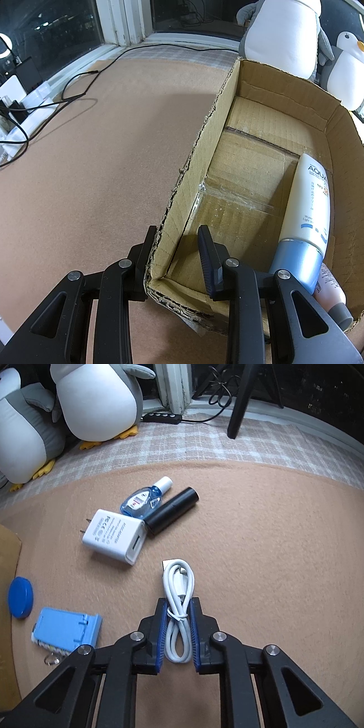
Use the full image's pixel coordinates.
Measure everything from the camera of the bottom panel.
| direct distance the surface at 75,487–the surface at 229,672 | 25 centimetres. |
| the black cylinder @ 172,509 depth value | 14 centimetres. |
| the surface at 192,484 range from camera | 17 centimetres. |
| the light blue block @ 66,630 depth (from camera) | 11 centimetres. |
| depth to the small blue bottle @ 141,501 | 15 centimetres. |
